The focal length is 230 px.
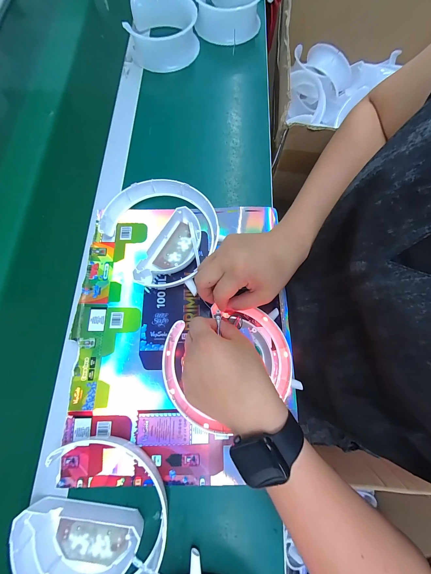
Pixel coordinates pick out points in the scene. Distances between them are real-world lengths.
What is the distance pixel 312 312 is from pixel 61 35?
89.8cm

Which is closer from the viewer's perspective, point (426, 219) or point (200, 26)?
point (426, 219)

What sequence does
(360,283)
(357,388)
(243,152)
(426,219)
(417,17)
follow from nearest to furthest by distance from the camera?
(426,219)
(360,283)
(357,388)
(243,152)
(417,17)

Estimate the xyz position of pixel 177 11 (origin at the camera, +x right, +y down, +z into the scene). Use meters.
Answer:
(-0.078, -0.573, 0.476)

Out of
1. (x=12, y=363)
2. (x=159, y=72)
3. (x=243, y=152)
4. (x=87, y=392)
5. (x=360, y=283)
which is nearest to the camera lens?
(x=360, y=283)

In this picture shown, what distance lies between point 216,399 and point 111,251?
266 mm

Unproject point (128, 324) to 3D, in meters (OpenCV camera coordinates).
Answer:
(-0.121, 0.051, 0.318)

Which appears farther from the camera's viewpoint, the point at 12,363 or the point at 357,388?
the point at 12,363

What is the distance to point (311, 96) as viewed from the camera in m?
0.644

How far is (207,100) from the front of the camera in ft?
1.476

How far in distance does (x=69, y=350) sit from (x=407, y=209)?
384 mm

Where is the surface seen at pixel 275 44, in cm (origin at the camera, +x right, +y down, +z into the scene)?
(13.9, -56.0, 52.8)

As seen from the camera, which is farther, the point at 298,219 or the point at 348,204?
the point at 298,219

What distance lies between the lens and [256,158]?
401 millimetres

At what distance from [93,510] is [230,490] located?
15.2 cm

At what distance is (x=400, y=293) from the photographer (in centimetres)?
16.0

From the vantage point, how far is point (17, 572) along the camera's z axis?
22.7cm

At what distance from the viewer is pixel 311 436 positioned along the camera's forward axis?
1.394ft

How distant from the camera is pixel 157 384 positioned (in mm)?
296

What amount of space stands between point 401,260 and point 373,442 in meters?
0.235

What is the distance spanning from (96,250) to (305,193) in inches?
12.04

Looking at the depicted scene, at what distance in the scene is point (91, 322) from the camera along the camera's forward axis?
12.38 inches

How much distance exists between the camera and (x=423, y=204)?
0.156 meters
